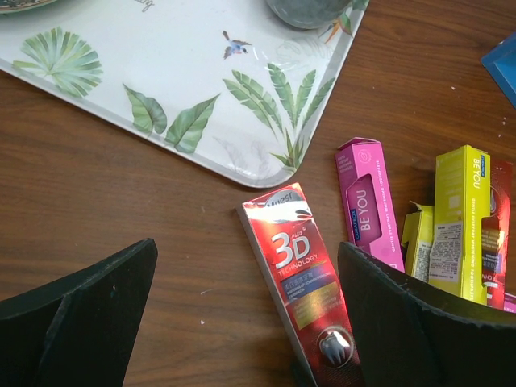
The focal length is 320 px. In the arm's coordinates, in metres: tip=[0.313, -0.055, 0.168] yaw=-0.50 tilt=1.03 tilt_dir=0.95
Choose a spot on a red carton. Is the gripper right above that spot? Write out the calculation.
Red carton: pixel (301, 280)
Where the gripper would land: (219, 249)
Gap right in the image ≈ 0.067 m
Gap up in the image ≈ -0.026 m
Image right, in the arm's axes = (cos(yaw), sin(yaw)) = (cos(-0.50), sin(-0.50)) = (0.878, -0.479)
Image up, in the arm's axes = (-sin(yaw), cos(yaw)) = (0.479, 0.878)
Move = gap right × image right + gap up × image up = 0.067 × (0.878, -0.479) + (-0.026) × (0.479, 0.878) = (0.046, -0.055) m
New position = tip + move = (0.313, -0.055) + (0.046, -0.055) = (0.359, -0.110) m
Distance to move = √(0.046² + (-0.055)²) = 0.072 m
Lined up (within 0.02 m)? 0.072 ≥ 0.02, so no
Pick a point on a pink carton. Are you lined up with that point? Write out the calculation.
Pink carton: pixel (360, 164)
Where the gripper would land: (219, 249)
Gap right in the image ≈ 0.129 m
Gap up in the image ≈ 0.079 m
Image right, in the arm's axes = (cos(yaw), sin(yaw)) = (cos(-0.50), sin(-0.50)) = (0.878, -0.479)
Image up, in the arm's axes = (-sin(yaw), cos(yaw)) = (0.479, 0.878)
Move = gap right × image right + gap up × image up = 0.129 × (0.878, -0.479) + 0.079 × (0.479, 0.878) = (0.151, 0.008) m
New position = tip + move = (0.313, -0.055) + (0.151, 0.008) = (0.464, -0.047) m
Distance to move = √(0.151² + 0.008²) = 0.151 m
Lined up (within 0.02 m)? 0.151 ≥ 0.02, so no
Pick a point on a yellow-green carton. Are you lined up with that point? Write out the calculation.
Yellow-green carton: pixel (463, 176)
Where the gripper would land: (219, 249)
Gap right in the image ≈ 0.214 m
Gap up in the image ≈ 0.065 m
Image right, in the arm's axes = (cos(yaw), sin(yaw)) = (cos(-0.50), sin(-0.50)) = (0.878, -0.479)
Image up, in the arm's axes = (-sin(yaw), cos(yaw)) = (0.479, 0.878)
Move = gap right × image right + gap up × image up = 0.214 × (0.878, -0.479) + 0.065 × (0.479, 0.878) = (0.219, -0.045) m
New position = tip + move = (0.313, -0.055) + (0.219, -0.045) = (0.532, -0.100) m
Distance to move = √(0.219² + (-0.045)²) = 0.224 m
Lined up (within 0.02 m)? 0.224 ≥ 0.02, so no
